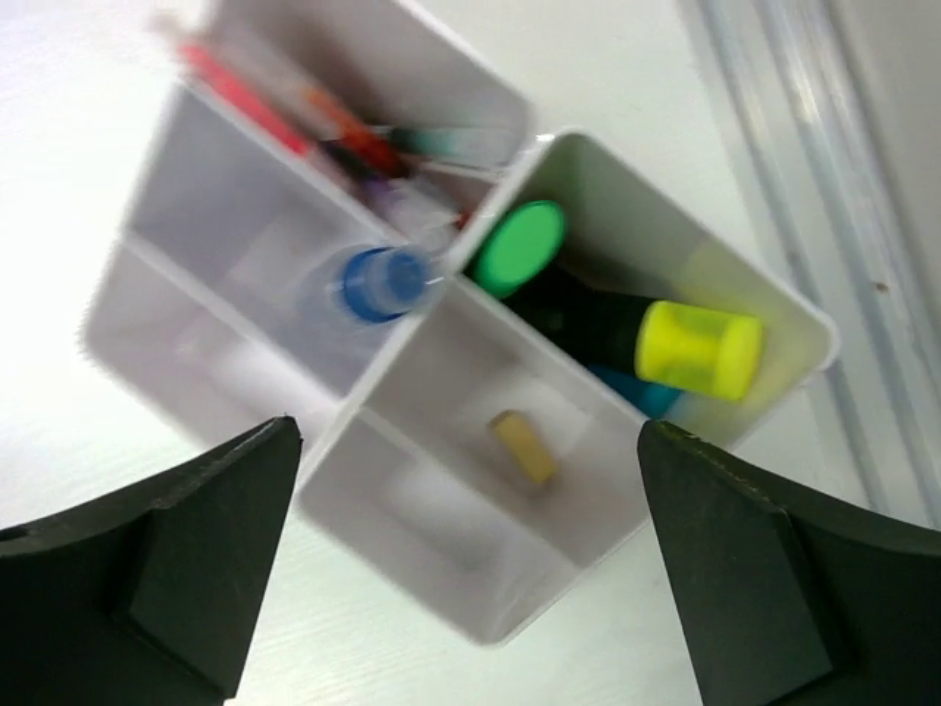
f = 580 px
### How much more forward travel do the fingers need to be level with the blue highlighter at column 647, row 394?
3.7 cm

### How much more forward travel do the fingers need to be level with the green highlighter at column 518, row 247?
4.0 cm

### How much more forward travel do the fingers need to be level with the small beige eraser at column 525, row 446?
5.8 cm

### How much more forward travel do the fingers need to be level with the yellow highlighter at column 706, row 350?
3.2 cm

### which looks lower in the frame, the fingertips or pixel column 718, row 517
pixel column 718, row 517

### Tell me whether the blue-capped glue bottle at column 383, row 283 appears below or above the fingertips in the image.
above

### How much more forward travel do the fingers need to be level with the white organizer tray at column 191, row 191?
8.5 cm

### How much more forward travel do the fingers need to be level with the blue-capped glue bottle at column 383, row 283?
3.0 cm

